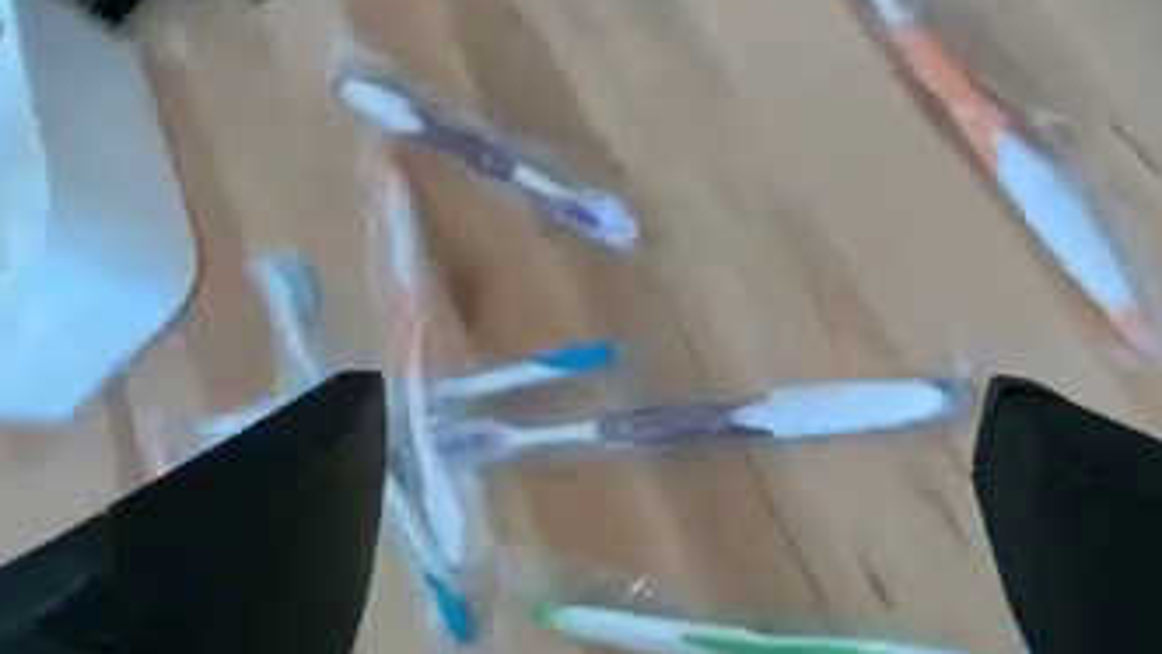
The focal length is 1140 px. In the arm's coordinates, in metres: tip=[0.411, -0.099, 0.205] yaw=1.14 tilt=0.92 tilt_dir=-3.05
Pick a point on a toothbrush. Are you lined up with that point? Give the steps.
Toothbrush: pixel (1041, 190)
Where the gripper would land, going straight down: (1110, 597)
Offset right in the image ≈ 0.000 m
Offset up in the image ≈ 0.105 m
Image right, in the arm's axes = (cos(yaw), sin(yaw)) = (cos(1.14), sin(1.14)) = (0.418, 0.909)
Image up, in the arm's axes = (-sin(yaw), cos(yaw)) = (-0.909, 0.418)
Move = offset right × image right + offset up × image up = 0.000 × (0.418, 0.909) + 0.105 × (-0.909, 0.418) = (-0.095, 0.044) m
Goal = tip + move = (0.411, -0.099) + (-0.095, 0.044) = (0.316, -0.055) m
Distance to move = √((-0.095)² + 0.044²) = 0.105 m
Lined up (within 0.02 m)? 0.105 ≥ 0.02, so no
